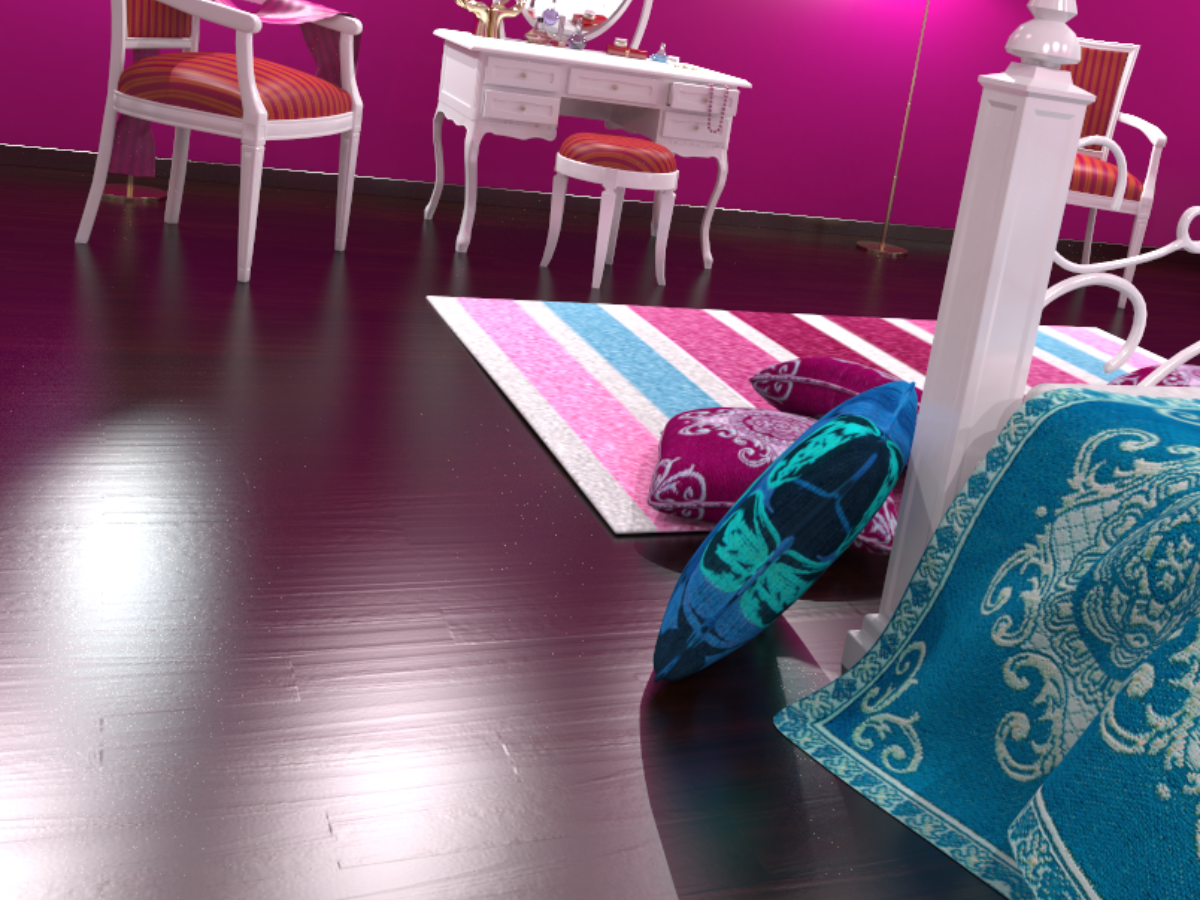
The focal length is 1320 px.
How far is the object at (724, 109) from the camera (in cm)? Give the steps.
Edge pixels: (721, 87), (715, 133)
True size ≈ 14.0 cm
Size in the image = sqrt((721 - 715)^2 + (133 - 87)^2) = 46 px
Depth = focal length * true size / size in the image = 1320 * 14.0 / 46 = 401.7 cm
